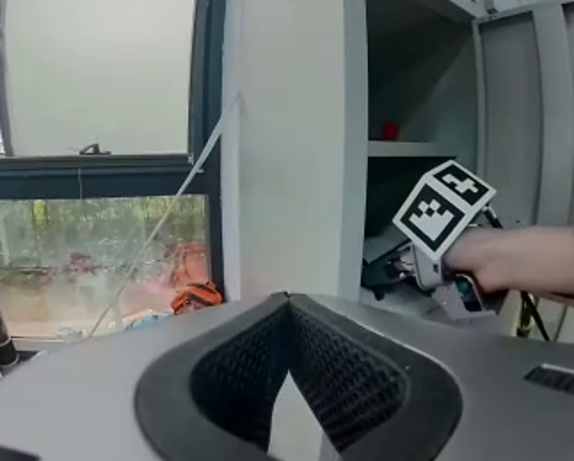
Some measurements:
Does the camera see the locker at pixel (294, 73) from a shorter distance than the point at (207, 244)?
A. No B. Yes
B.
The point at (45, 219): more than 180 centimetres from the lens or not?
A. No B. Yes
A.
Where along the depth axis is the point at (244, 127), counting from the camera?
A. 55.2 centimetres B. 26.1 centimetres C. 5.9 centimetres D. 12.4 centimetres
A.
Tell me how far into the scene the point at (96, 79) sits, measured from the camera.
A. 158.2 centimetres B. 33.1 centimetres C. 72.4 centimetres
C.
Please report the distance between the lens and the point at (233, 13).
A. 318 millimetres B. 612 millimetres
B.
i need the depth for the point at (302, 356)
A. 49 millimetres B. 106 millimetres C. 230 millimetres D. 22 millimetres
B.
